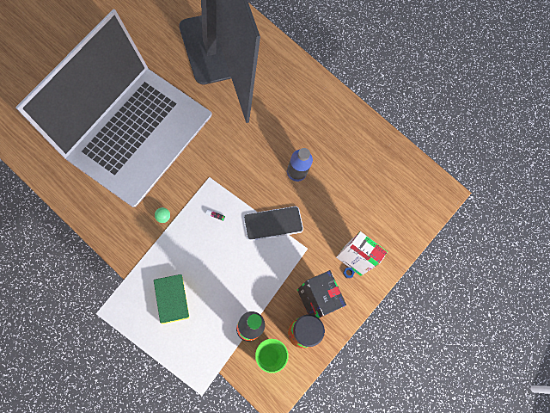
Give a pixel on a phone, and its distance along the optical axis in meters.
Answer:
[272,223], 1.401 meters

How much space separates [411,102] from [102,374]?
1776 millimetres

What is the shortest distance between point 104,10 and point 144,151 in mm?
464

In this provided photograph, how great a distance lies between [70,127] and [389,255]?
89.8cm

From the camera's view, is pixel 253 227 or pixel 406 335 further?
pixel 406 335

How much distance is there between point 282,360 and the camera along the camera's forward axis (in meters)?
1.265

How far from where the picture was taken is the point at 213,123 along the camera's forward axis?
147.7cm

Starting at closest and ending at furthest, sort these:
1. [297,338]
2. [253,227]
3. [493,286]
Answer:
[297,338], [253,227], [493,286]

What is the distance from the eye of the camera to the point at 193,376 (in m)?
1.277

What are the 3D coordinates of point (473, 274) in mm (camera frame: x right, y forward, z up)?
(854, 2273, -289)

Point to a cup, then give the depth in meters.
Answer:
[271,355], 1.308 meters

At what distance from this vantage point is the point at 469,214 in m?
2.351

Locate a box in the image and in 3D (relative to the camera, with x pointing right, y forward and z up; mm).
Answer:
[362, 254], at (206, 1254, -113)

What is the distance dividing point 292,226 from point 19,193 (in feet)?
4.395

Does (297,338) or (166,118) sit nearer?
(297,338)

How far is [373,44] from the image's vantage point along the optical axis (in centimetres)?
255.7

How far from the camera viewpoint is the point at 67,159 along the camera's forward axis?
4.564 ft

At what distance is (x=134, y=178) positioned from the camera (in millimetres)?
1395

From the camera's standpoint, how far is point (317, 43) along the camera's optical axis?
2526mm

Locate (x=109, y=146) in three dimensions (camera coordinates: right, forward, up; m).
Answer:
(-0.441, 1.413, 0.159)

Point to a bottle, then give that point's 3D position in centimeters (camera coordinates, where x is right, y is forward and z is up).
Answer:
(299, 164), at (6.3, 135.6, 10.7)
